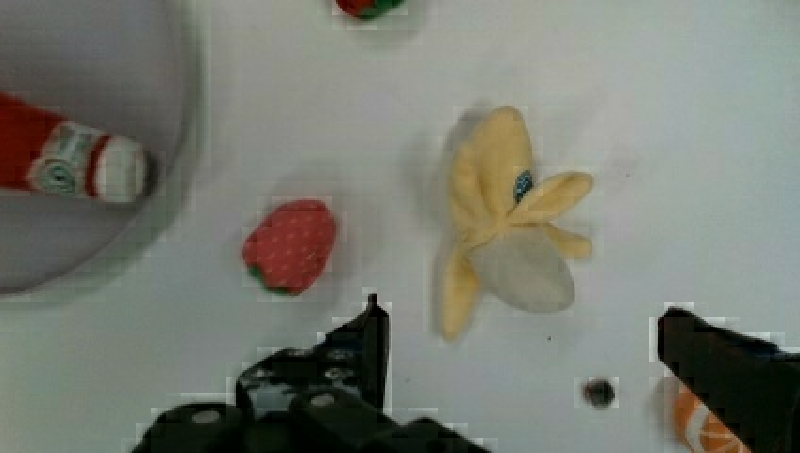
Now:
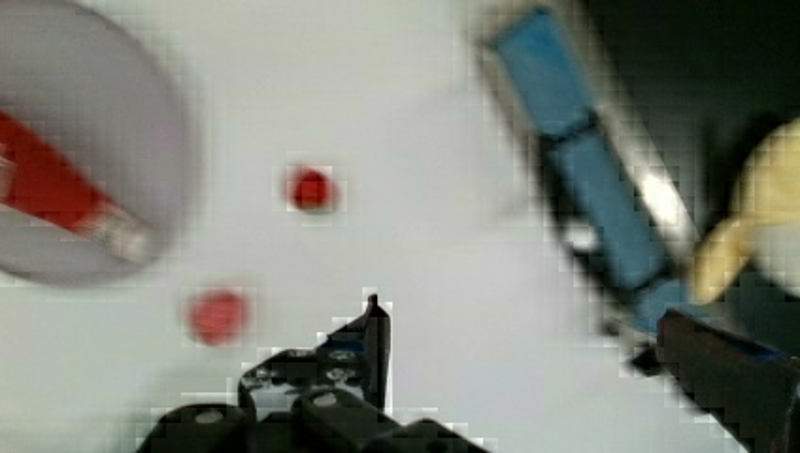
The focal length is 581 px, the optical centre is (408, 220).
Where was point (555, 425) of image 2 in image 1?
out of view
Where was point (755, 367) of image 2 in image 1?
on the gripper
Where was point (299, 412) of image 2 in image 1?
on the gripper
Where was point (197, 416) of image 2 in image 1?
on the gripper
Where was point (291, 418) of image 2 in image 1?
on the gripper
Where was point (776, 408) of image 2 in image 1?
on the gripper
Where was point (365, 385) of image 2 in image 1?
on the gripper
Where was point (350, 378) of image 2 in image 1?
on the gripper
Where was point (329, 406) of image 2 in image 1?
on the gripper
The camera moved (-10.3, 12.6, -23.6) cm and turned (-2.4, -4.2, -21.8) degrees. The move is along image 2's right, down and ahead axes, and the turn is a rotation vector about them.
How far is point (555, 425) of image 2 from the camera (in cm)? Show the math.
Same point in image 1: out of view, so can't triangulate
Depth ≈ 49.2 cm
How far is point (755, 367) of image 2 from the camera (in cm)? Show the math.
Same point in image 1: it moves with the camera, so can't triangulate
Depth ≈ 13.0 cm
